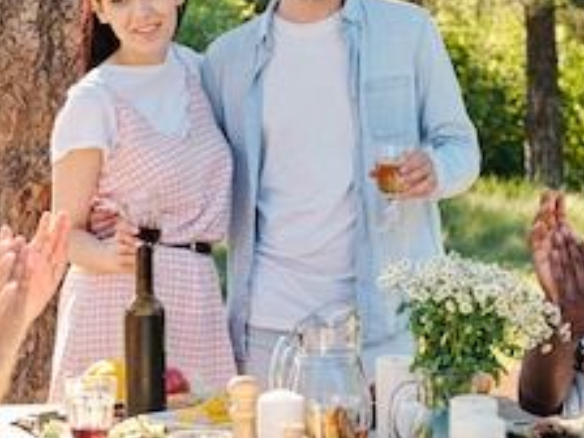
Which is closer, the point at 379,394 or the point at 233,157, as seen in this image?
the point at 379,394

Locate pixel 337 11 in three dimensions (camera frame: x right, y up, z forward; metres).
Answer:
(0.11, 0.51, 4.53)

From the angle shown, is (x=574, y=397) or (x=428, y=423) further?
(x=574, y=397)

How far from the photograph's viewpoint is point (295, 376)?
3370 mm

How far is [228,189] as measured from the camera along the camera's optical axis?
4388mm

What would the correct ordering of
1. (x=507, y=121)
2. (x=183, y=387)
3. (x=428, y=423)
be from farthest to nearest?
1. (x=507, y=121)
2. (x=183, y=387)
3. (x=428, y=423)

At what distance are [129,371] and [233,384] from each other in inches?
13.3

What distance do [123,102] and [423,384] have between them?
1242 mm

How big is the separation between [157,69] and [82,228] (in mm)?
418

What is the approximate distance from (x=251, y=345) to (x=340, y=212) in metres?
0.39

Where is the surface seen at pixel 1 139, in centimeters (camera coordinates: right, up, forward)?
(-81, 22, 513)

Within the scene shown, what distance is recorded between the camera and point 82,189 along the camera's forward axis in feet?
13.9

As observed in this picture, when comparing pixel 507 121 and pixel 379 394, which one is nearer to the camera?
pixel 379 394

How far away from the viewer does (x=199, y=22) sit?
51.9 feet

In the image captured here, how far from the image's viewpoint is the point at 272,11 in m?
4.59

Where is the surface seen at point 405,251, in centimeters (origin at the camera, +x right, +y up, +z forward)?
(27, -8, 441)

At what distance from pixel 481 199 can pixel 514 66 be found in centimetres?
510

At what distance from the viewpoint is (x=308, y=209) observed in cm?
444

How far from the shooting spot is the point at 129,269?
4052 millimetres

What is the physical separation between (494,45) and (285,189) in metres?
17.8

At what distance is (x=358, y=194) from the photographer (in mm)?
4444

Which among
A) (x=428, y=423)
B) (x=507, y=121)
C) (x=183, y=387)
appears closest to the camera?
(x=428, y=423)

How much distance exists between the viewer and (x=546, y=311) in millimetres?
3337
